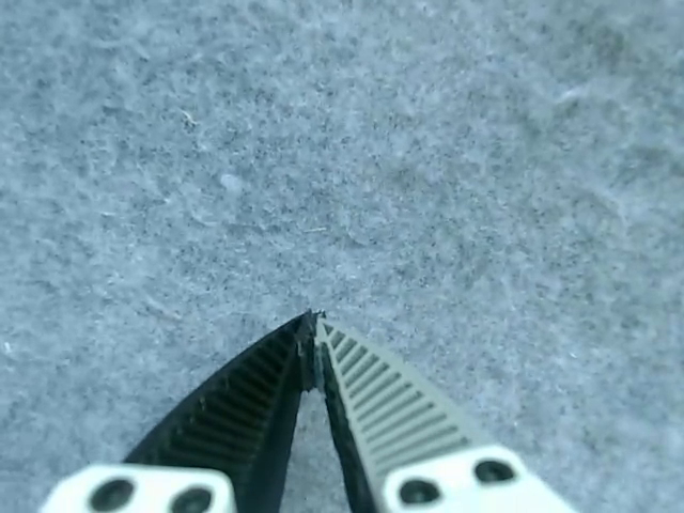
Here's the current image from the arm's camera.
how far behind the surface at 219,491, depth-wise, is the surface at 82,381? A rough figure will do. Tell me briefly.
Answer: Around 7 cm deeper.
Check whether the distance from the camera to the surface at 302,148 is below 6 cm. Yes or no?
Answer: no
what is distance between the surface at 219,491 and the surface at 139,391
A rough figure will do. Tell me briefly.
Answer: Estimated: 8 cm.
